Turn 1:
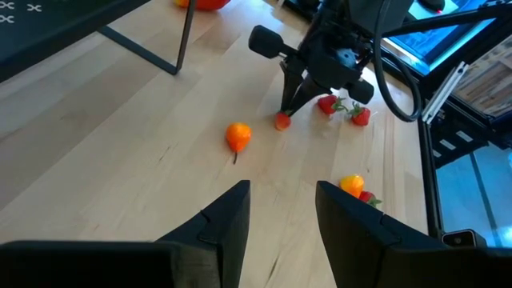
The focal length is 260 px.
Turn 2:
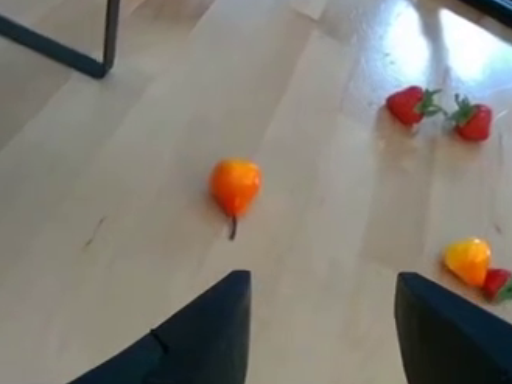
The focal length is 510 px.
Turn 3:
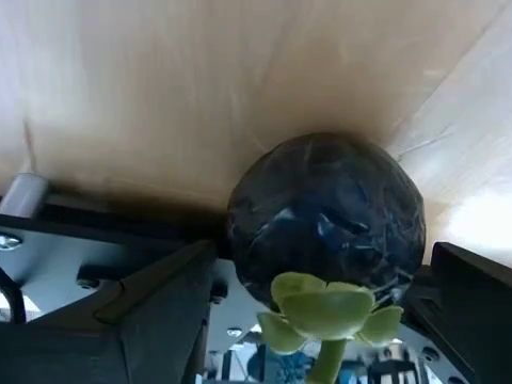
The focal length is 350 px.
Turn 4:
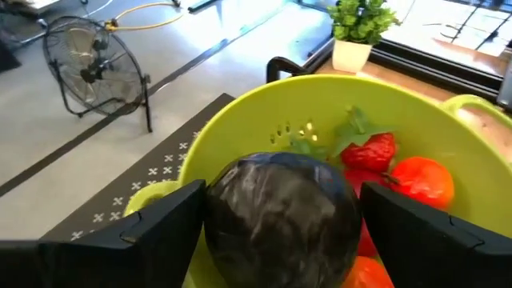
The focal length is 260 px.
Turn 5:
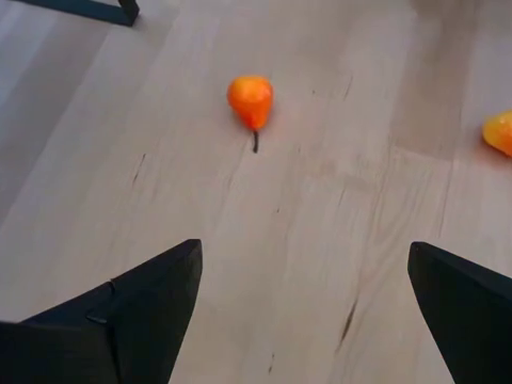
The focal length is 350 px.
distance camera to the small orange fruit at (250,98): 22.9 cm.
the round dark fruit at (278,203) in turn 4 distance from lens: 8.5 cm.
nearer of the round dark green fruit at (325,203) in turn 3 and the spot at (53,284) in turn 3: The round dark green fruit at (325,203) in turn 3.
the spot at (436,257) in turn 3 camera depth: 9.9 cm.
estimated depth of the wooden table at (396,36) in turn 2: 53.2 cm.
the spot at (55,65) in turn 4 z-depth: 142.8 cm.
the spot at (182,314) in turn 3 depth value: 8.6 cm.
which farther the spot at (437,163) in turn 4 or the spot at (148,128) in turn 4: The spot at (148,128) in turn 4.
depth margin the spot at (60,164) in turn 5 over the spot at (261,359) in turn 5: 5.0 cm.
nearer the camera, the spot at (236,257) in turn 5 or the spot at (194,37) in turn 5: The spot at (236,257) in turn 5.
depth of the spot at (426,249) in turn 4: 7.0 cm.
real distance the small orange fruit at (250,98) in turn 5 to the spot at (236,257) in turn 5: 10.4 cm.
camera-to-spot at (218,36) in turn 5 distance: 27.8 cm.
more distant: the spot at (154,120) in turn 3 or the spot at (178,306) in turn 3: The spot at (154,120) in turn 3.
